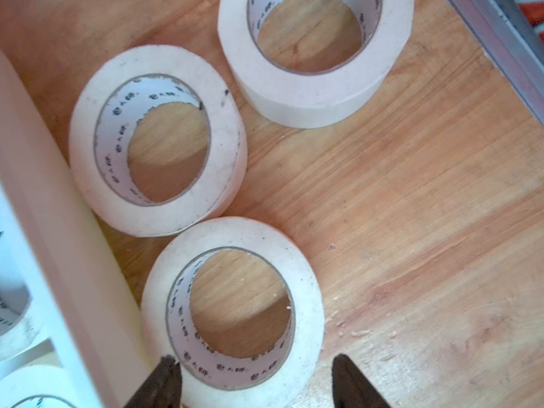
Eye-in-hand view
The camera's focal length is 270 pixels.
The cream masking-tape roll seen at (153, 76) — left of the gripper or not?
Yes
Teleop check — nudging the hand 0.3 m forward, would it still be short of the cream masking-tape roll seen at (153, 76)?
No
